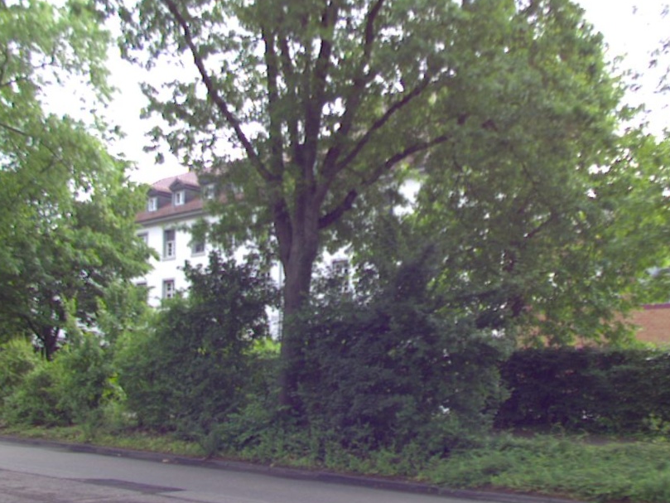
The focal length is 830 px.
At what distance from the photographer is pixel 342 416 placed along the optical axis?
13509 millimetres

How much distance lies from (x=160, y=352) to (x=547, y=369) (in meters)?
9.50

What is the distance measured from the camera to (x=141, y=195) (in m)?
37.2

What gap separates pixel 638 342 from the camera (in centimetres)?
1934

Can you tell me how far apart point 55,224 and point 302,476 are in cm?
2376

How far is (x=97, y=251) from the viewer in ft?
114

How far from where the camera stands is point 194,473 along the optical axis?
11.9 m

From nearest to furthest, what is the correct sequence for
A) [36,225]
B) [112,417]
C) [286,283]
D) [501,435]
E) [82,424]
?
1. [501,435]
2. [286,283]
3. [82,424]
4. [112,417]
5. [36,225]

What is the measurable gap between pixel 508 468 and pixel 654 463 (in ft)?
6.18

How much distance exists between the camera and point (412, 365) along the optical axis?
47.3ft

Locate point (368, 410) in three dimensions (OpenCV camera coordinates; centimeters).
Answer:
(52, 246, 1296)

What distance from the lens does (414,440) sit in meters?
13.8

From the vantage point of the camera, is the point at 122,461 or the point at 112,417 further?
the point at 112,417

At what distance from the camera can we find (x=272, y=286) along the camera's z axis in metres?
14.8

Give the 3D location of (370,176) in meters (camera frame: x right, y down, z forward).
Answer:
(0.66, -1.35, 15.65)

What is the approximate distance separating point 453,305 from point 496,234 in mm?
11611

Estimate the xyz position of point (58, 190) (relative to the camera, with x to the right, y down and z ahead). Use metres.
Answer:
(-10.77, -2.27, 32.47)

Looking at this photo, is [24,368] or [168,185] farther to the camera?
[168,185]

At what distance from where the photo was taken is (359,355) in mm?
13479

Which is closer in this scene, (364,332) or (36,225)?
(364,332)

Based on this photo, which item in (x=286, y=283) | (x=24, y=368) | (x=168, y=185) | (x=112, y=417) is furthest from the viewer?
(x=168, y=185)

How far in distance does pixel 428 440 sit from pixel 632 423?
829cm

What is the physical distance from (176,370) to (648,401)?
10471 mm
